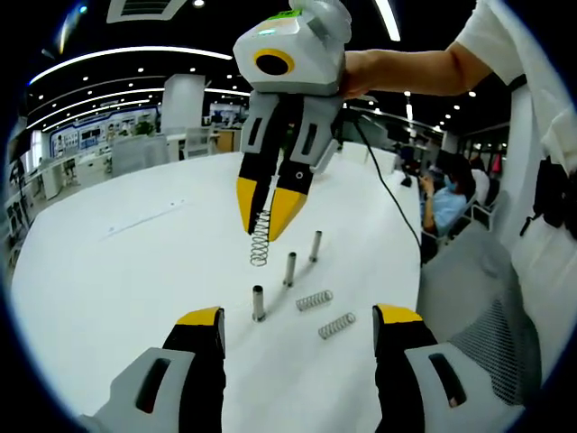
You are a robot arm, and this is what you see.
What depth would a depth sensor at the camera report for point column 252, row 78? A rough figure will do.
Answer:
12 centimeters
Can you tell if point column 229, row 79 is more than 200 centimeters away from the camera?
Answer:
Yes
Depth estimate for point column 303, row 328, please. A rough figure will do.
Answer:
22 centimeters
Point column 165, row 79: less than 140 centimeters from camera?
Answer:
No
